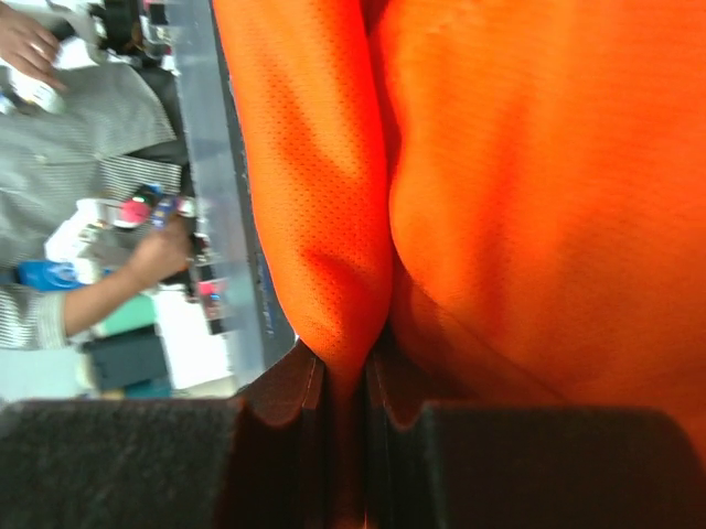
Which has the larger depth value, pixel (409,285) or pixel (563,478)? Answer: pixel (409,285)
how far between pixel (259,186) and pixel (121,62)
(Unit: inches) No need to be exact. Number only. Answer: 41
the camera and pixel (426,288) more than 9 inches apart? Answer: No.
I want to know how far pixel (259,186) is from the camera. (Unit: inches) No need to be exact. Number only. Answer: 4
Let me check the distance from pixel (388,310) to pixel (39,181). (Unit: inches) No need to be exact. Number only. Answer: 41
